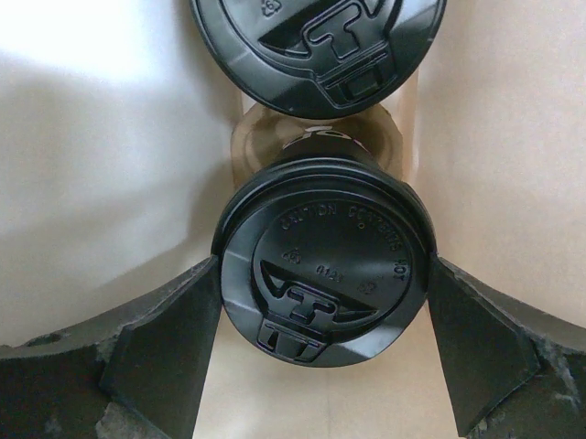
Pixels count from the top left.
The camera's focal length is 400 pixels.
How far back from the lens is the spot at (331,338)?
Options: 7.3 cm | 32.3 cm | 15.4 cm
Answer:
15.4 cm
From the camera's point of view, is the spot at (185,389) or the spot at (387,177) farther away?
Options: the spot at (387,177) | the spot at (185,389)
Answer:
the spot at (387,177)
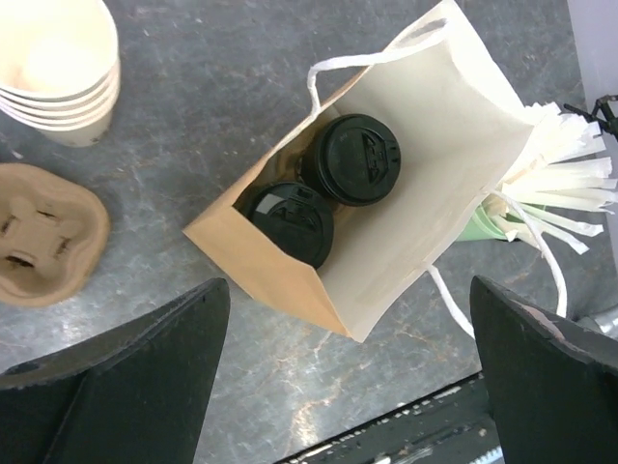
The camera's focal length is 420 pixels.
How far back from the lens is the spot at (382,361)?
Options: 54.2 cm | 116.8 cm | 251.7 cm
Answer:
54.2 cm
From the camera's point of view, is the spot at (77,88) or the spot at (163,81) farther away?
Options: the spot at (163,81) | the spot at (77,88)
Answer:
the spot at (163,81)
